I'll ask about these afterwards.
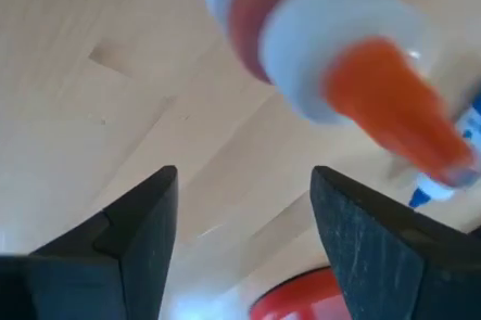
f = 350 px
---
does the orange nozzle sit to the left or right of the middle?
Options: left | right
right
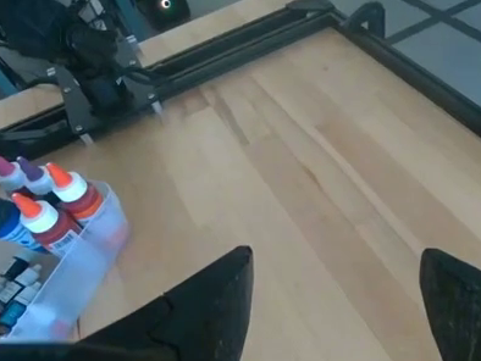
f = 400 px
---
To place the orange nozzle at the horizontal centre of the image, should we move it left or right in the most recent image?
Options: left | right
right
